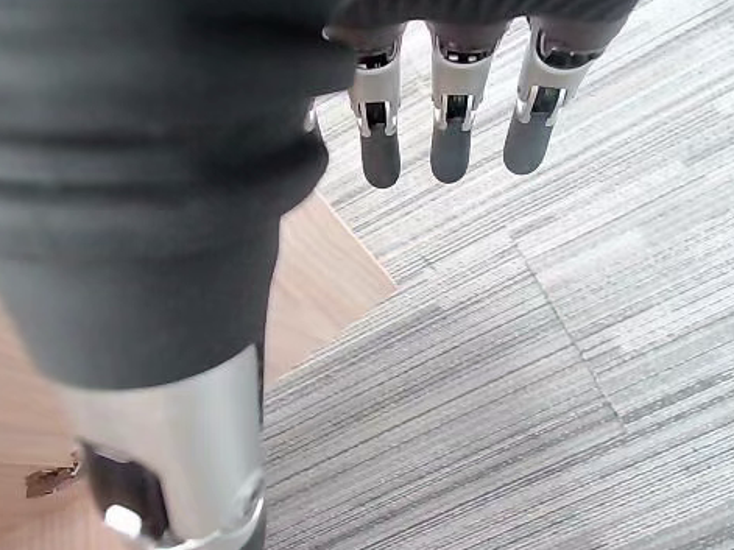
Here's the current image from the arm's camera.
Q: distance between pixel 725,303 and pixel 176,479 (metres)? Use a full sentence.
A string stretched from pixel 725,303 to pixel 176,479 would measure 0.607 m.

Looking at this photo, what's the depth of pixel 31,538 (metres)? Use a full sentence.
Looking through the camera, pixel 31,538 is about 0.423 m away.

Which one is more distant from the lens: pixel 605,530 or pixel 176,479? Use a full sentence.
Comparing how far pixel 605,530 and pixel 176,479 are from the camera, the farther is pixel 605,530.

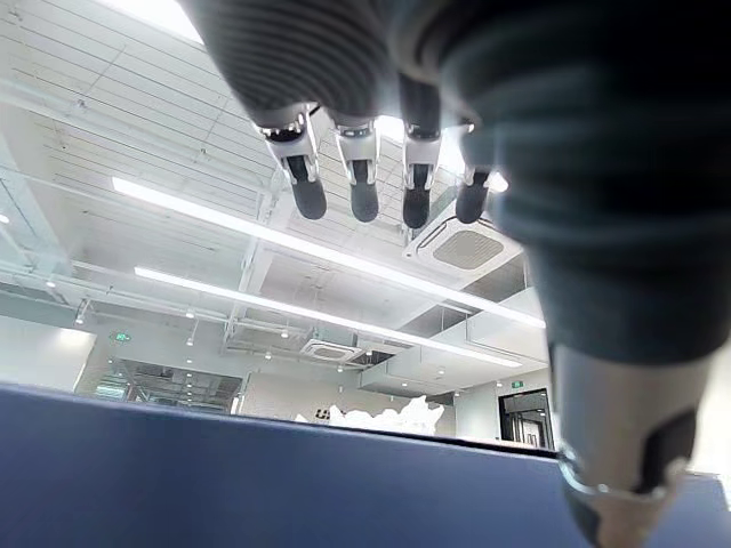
Q: distance between pixel 535,514 and pixel 594,368 (metres)? Use a full sentence.
A string stretched from pixel 535,514 to pixel 594,368 would measure 0.073 m.

Looking at this photo, what's the depth of pixel 639,407 (metres)? Use a full sentence.
Looking through the camera, pixel 639,407 is about 0.061 m away.

Which one is more distant from the lens: pixel 150,96 or pixel 594,368? Use a full sentence.
Comparing how far pixel 150,96 and pixel 594,368 are from the camera, the farther is pixel 150,96.

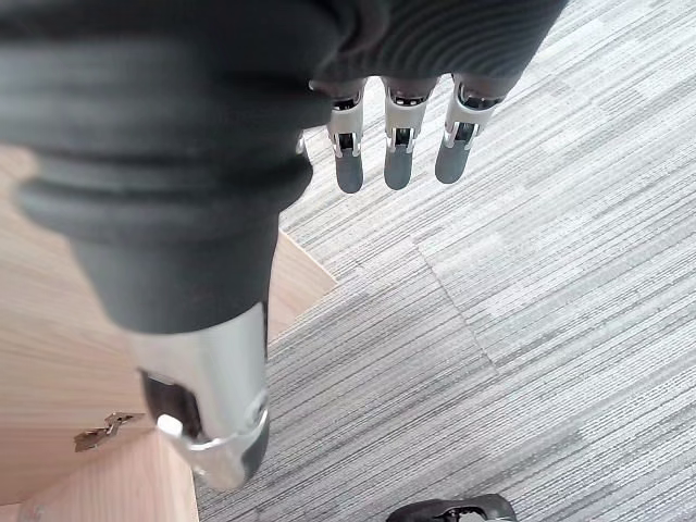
Q: distance between pixel 73,445 and pixel 382,272 (metres)? Use a full sentence.
A string stretched from pixel 73,445 to pixel 382,272 would measure 0.493 m.

Looking at this photo, what's the depth of pixel 487,27 (metres)? Use a full sentence.
Looking through the camera, pixel 487,27 is about 0.070 m away.

Which one is more distant from the lens: pixel 500,127 or pixel 458,443? Use a full sentence.
Comparing how far pixel 500,127 and pixel 458,443 are from the camera, the farther is pixel 500,127.

